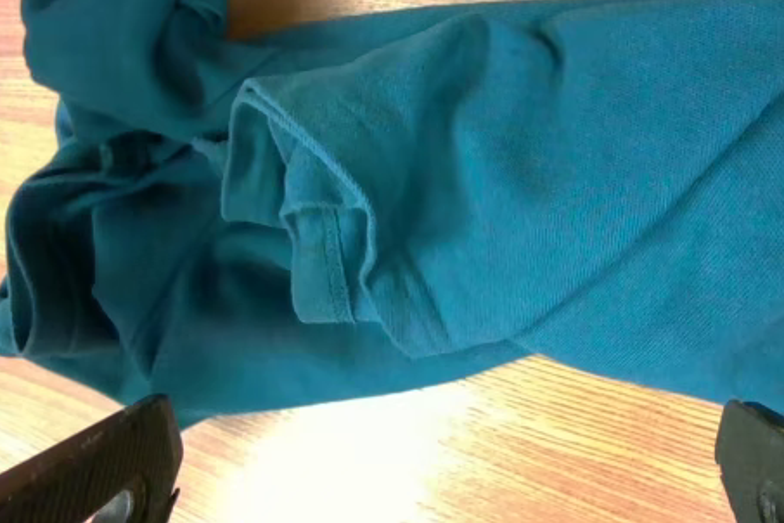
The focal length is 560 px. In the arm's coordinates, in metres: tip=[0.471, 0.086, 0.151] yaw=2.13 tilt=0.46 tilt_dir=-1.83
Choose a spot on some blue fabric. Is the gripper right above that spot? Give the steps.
Blue fabric: at (424, 203)
Spot straight below the gripper: (555, 300)
Gap right in the image ≈ -0.046 m
Gap up in the image ≈ 0.031 m
Image right, in the arm's axes = (cos(yaw), sin(yaw)) = (cos(2.13), sin(2.13)) = (-0.531, 0.848)
Image up, in the arm's axes = (-sin(yaw), cos(yaw)) = (-0.848, -0.531)
Move = gap right × image right + gap up × image up = -0.046 × (-0.531, 0.848) + 0.031 × (-0.848, -0.531) = (-0.002, -0.055) m
New position = tip + move = (0.471, 0.086) + (-0.002, -0.055) = (0.469, 0.031) m
Length of the move = √((-0.002)² + (-0.055)²) = 0.055 m
Lined up (within 0.02 m)? 0.055 ≥ 0.02, so no
